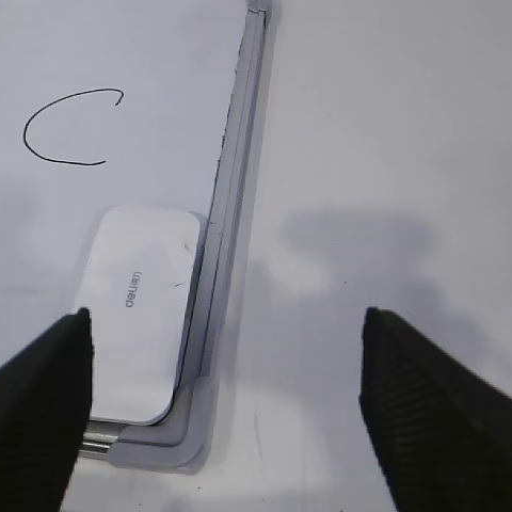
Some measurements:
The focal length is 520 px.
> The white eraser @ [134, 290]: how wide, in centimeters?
6.2
